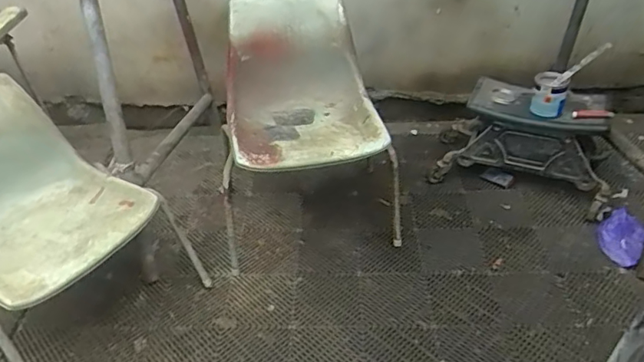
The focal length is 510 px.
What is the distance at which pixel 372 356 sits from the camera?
136.2 centimetres

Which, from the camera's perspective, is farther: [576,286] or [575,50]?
[575,50]

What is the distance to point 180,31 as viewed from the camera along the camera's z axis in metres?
2.124

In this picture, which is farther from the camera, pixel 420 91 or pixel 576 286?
pixel 420 91

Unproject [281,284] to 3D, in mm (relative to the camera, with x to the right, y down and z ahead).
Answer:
(-126, 320, 1565)

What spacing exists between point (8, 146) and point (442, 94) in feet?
5.858

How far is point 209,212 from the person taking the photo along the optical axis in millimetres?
1835

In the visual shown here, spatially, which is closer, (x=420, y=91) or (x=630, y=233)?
(x=630, y=233)

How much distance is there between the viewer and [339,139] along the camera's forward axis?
147.1 centimetres

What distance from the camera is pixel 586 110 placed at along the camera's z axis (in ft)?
5.199

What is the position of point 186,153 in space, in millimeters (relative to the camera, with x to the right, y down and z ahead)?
(-568, -114, 2123)

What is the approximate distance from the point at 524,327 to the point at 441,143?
0.893 m

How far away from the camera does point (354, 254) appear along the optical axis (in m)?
1.653

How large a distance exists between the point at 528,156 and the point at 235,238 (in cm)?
101.6

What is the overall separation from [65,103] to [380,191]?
1.600 meters

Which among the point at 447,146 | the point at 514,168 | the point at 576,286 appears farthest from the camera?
the point at 447,146

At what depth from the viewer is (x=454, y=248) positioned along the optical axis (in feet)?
5.383

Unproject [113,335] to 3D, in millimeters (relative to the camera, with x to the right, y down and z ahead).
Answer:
(-589, 436, 1427)

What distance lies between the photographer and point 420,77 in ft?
8.499

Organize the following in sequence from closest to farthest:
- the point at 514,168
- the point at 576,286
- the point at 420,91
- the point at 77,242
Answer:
the point at 77,242
the point at 576,286
the point at 514,168
the point at 420,91

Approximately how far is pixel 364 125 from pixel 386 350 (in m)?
0.638

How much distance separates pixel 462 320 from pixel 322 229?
0.556 m

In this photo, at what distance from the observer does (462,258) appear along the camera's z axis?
5.258 feet
